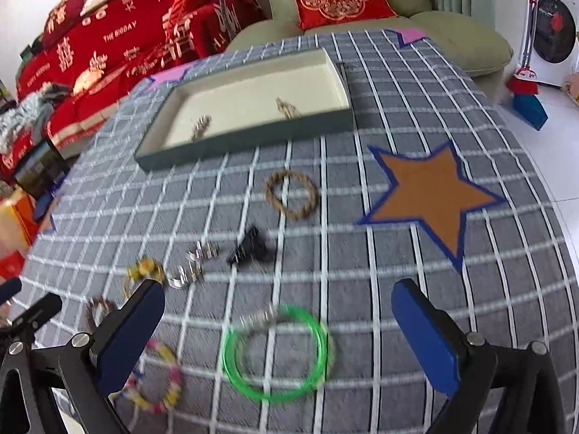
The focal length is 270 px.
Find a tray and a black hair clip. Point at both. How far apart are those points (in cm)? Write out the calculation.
Tray: pixel (239, 99), depth ~ 39.6 cm
Black hair clip: pixel (251, 249), depth ~ 22.0 cm
Difference across the image ~ 20.6 cm
Depth difference = 39.6 - 22.0 = 17.6 cm
Total distance = sqrt(difference across the image**2 + depth difference**2) = sqrt(20.6**2 + 17.6**2) = 27.1 cm
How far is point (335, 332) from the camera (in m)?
0.174
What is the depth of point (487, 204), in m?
0.196
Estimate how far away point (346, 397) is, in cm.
14.3
